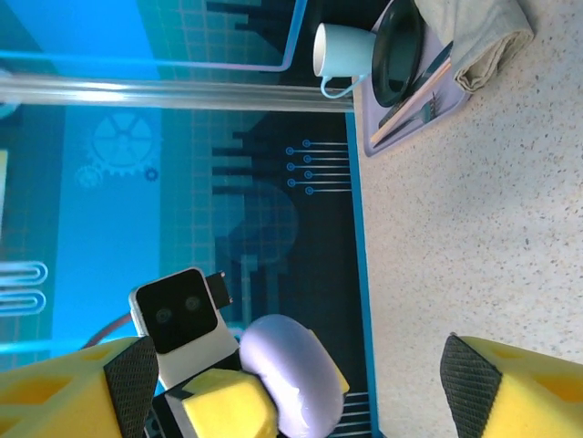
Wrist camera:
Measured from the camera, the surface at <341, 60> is 0.595 meters away.
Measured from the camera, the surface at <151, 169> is 0.748 meters away.
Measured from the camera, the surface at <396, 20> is 0.517 meters away.
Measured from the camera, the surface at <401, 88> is 0.511 meters away.
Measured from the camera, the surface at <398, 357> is 0.569 meters away.
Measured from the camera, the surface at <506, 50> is 0.324 meters away.
